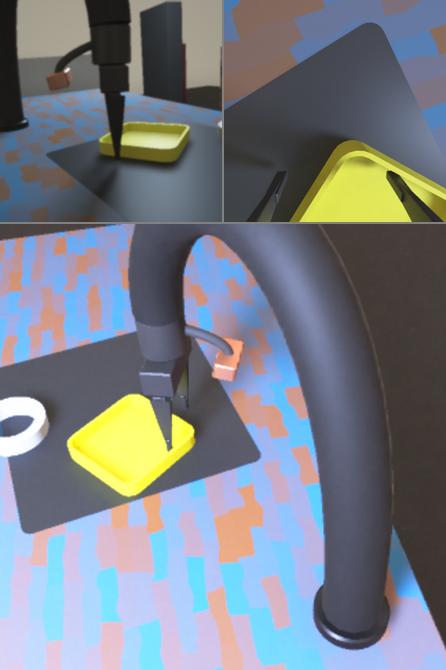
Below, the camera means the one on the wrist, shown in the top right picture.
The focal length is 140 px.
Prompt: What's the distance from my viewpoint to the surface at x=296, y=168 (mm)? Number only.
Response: 139

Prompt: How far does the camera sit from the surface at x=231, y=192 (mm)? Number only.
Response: 136

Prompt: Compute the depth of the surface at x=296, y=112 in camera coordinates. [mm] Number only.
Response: 130

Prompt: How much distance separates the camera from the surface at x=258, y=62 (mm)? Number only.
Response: 119

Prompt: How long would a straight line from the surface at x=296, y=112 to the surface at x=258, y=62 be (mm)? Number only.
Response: 54

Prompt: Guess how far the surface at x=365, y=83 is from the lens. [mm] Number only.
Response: 132

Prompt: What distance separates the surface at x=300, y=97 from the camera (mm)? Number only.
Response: 128

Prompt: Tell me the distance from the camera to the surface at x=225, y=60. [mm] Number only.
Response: 116

